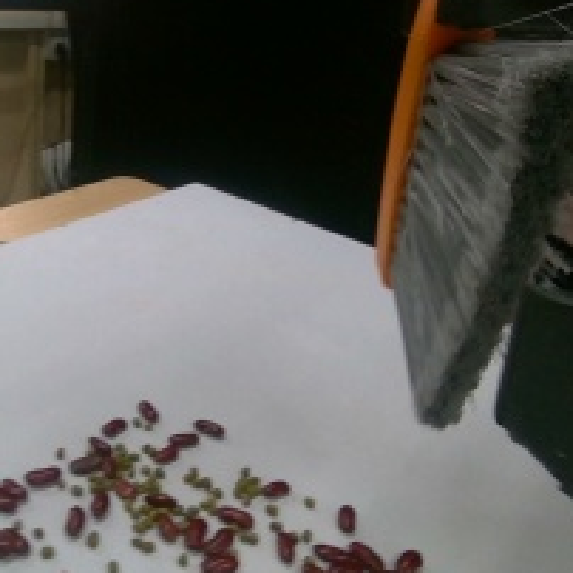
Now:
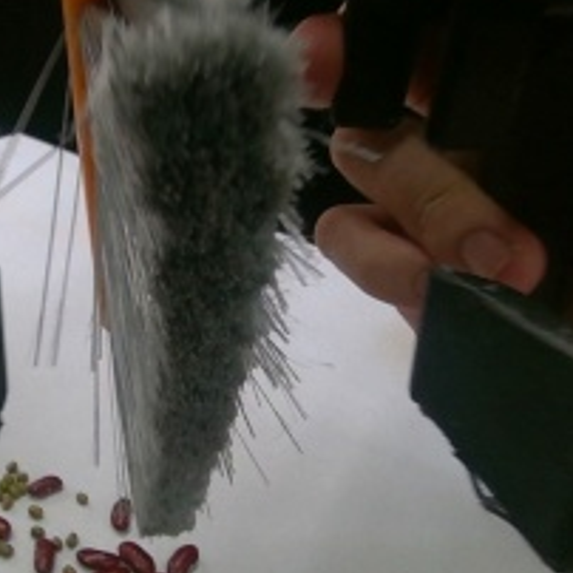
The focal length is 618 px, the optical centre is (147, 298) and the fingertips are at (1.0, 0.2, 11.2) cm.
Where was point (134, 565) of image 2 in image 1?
[365, 562]
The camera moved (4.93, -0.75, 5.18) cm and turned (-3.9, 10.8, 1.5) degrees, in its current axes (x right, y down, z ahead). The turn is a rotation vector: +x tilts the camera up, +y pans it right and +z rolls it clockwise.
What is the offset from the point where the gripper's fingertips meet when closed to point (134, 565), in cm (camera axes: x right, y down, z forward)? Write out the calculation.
Match in image 1: (365, 562)
Lens distortion: small
With the camera's turn undone = (365, 562) rotated by (3.9, -10.8, -1.5) degrees = (243, 499)
Disparity in x = 243 - 134 = 109 px
Pixels from centre = 243 - 147 = 96 px
Depth = (focal length * move right - pixels from centre * move ahead) / disparity = (618 * 4.93 - 96 * 5.18) / 109 = (3046.74 - 497.28) / 109 = 2549.46 / 109 = 23.4 cm
Right of the camera = (x - centre x) * depth / focal length = (134 - 147) * 23.4 / 618 = -0.5 cm
Down from the camera = (y - centre y) * depth / focal length = (565 - 298) * 23.4 / 618 = 10.1 cm
Offset = (right, down, depth) - fingertips = (-0.5, 10.1, 23.4) - (1.0, 0.2, 11.2) = (-1.5, 9.9, 12.2) cm
Between the fingers? no
